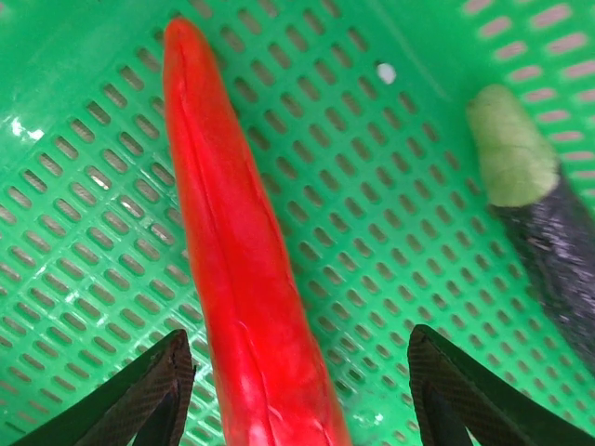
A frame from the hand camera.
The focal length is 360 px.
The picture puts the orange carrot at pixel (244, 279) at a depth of 9 centimetres.
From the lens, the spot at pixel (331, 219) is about 11 centimetres away.
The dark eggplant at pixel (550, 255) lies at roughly 10 centimetres from the camera.
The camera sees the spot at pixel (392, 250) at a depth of 12 centimetres.
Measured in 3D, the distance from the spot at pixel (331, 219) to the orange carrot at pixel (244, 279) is 4 centimetres.
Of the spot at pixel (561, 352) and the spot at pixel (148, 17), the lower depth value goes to the spot at pixel (148, 17).
